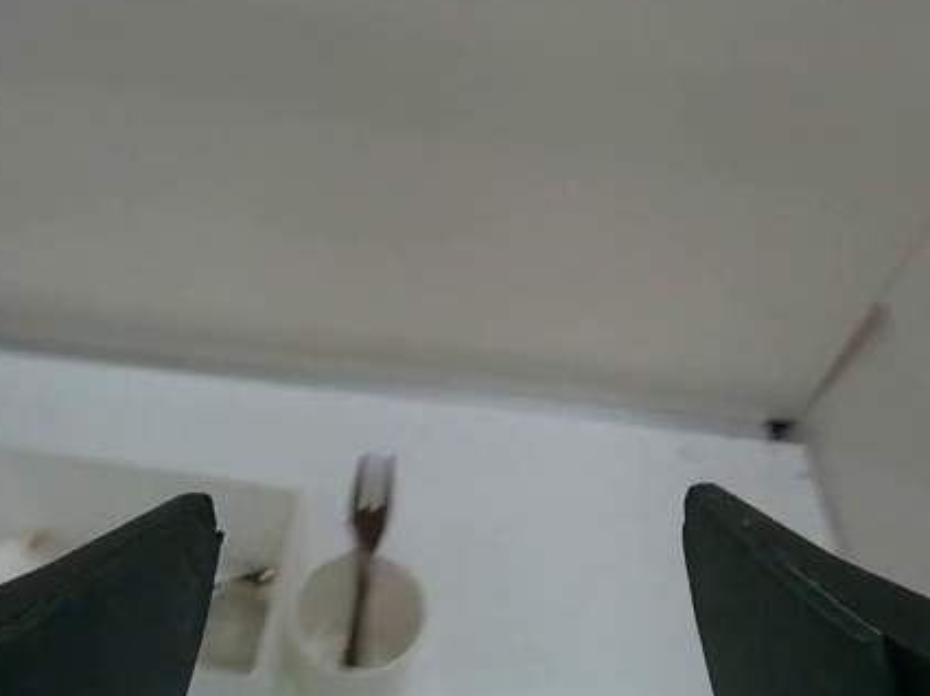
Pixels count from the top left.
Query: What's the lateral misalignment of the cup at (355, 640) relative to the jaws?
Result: From here, 6.6cm to the left.
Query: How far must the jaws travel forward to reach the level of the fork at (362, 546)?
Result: That'd be 17.3cm.
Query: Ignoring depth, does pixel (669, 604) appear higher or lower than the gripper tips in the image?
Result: Pixel (669, 604) is lower in the image.
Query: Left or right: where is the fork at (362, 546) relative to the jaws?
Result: left
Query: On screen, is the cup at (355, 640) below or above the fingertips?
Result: In the picture, the cup at (355, 640) is below the fingertips.
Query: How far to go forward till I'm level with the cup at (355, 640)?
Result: 13.4cm from the fingertips.
